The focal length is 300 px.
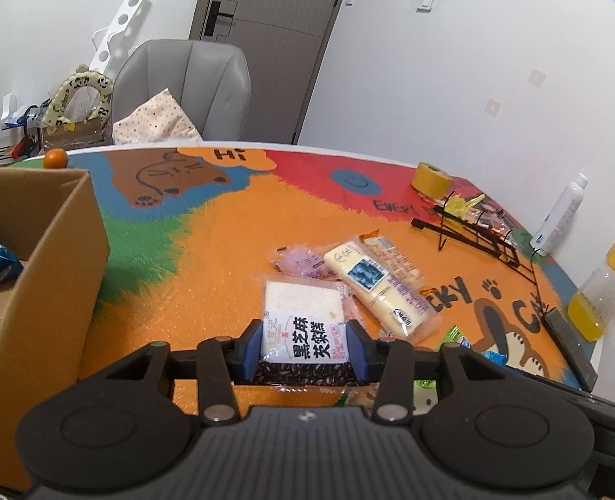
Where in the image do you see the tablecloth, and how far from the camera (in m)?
(214,245), 0.293 m

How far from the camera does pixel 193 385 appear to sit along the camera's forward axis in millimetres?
180

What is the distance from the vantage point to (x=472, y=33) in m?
0.74

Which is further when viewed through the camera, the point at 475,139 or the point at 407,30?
the point at 407,30

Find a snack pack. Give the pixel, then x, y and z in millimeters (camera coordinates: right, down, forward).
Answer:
(305, 328), at (-1, 39, 142)

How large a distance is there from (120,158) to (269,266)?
1.021ft

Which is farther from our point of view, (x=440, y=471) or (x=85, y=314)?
(x=85, y=314)

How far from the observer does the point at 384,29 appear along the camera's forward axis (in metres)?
1.15

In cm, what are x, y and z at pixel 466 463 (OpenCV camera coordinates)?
(3.0, 4.0, 3.9)

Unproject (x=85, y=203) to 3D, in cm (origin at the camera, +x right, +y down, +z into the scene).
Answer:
(-15.1, -3.3, 15.8)

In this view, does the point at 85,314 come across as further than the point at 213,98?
No

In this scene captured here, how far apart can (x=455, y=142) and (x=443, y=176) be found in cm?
50.9

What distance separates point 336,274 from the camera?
280 millimetres

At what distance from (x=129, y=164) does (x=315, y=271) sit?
32.5 centimetres

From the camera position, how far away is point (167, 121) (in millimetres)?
809

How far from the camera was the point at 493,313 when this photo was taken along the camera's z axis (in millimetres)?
336

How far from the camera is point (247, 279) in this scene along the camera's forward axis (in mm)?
271

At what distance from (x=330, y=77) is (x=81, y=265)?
1.87 metres

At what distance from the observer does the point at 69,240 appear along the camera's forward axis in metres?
0.14
